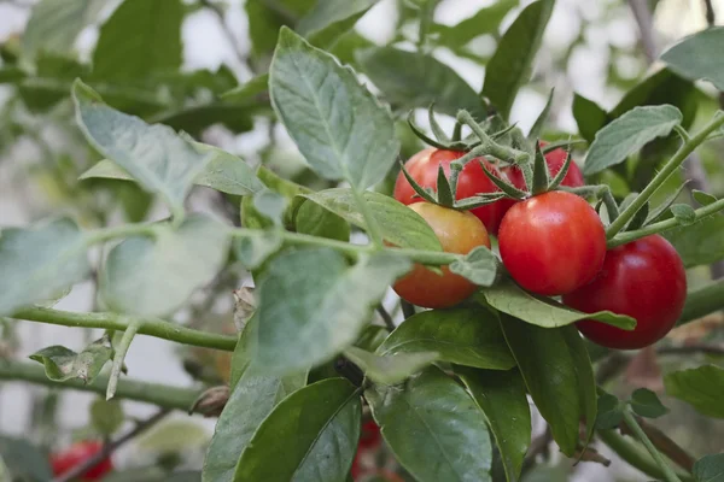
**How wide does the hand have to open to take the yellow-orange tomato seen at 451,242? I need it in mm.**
about 26 mm

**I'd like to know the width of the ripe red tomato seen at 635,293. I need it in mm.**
about 33 mm

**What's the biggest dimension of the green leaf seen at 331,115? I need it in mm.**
about 40 mm

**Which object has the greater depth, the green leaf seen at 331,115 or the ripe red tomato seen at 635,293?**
the ripe red tomato

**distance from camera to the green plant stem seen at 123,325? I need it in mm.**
about 308 mm

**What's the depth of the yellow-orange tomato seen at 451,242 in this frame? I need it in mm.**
about 297 mm

